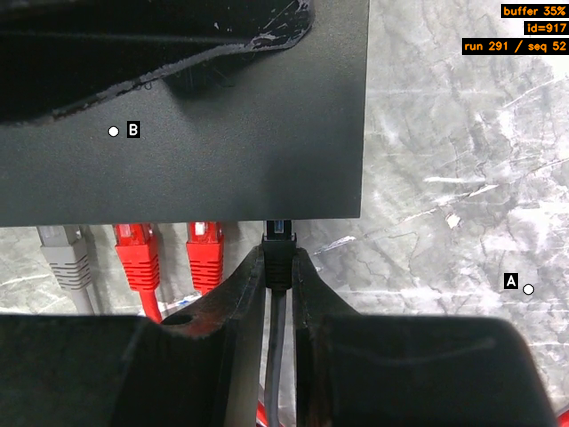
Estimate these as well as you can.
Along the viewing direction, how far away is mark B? 0.110 metres
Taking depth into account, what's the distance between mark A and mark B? 0.183 metres
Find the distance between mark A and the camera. 0.159 metres
